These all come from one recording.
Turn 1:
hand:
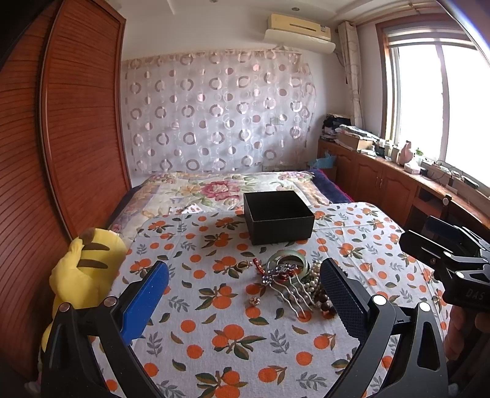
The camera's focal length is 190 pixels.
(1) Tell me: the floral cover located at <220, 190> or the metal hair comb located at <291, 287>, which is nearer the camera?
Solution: the metal hair comb
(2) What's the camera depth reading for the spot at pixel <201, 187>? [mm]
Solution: approx. 1317 mm
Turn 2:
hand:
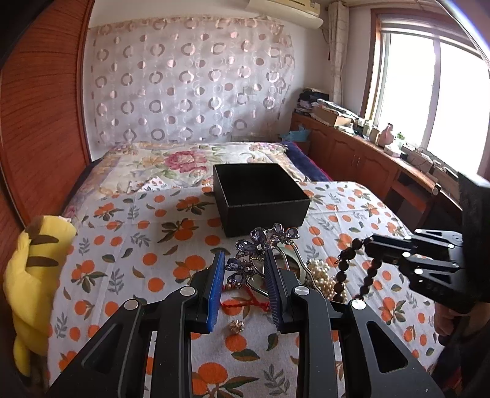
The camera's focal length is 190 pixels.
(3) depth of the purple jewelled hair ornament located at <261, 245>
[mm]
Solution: approx. 131 mm
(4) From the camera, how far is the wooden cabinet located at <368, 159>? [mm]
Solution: approx. 1235 mm
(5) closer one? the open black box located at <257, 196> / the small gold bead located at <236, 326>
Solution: the small gold bead
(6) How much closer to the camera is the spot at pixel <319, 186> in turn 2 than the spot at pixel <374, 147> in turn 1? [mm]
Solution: 1132 mm
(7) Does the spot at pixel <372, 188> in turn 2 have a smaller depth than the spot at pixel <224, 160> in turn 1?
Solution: yes
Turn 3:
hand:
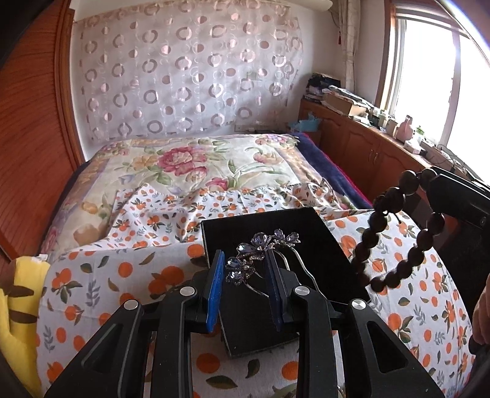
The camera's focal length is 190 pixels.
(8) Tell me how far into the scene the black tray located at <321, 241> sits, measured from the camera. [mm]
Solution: approx. 188 mm
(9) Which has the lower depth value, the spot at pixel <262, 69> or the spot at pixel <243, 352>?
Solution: the spot at pixel <243, 352>
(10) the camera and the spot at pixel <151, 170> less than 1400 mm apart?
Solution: yes
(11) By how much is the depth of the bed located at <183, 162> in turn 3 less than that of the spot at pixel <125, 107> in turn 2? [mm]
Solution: 569 mm
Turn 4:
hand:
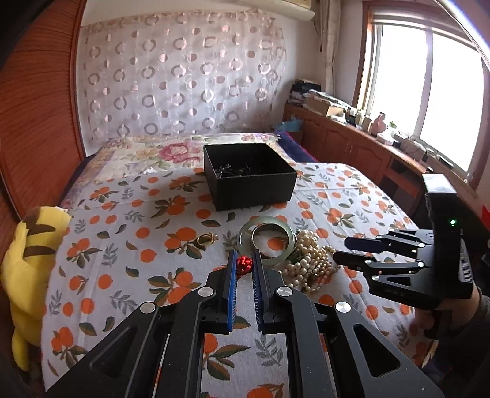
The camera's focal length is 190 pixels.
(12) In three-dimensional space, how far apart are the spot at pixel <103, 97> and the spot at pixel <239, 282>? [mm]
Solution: approx. 2246 mm
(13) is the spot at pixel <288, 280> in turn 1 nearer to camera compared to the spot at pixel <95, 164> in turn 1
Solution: yes
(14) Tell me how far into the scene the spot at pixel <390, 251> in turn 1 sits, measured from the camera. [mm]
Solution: approx. 320 mm
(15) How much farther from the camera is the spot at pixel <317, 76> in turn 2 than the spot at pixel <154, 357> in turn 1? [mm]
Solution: 1669 mm
